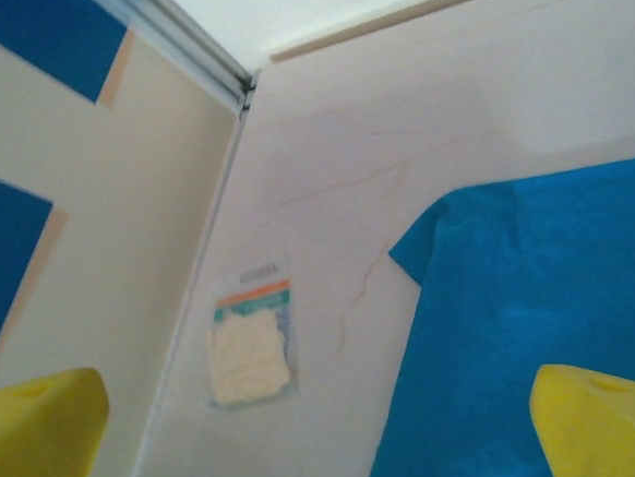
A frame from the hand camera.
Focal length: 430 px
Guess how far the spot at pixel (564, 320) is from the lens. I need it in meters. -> 0.240 m
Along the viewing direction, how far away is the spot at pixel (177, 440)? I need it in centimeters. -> 37.0 cm
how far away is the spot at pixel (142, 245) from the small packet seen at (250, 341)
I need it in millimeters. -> 183 mm
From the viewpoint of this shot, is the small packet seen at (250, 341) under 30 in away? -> yes
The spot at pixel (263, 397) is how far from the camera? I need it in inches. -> 13.2 in
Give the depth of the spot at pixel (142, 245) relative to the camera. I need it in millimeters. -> 456 mm
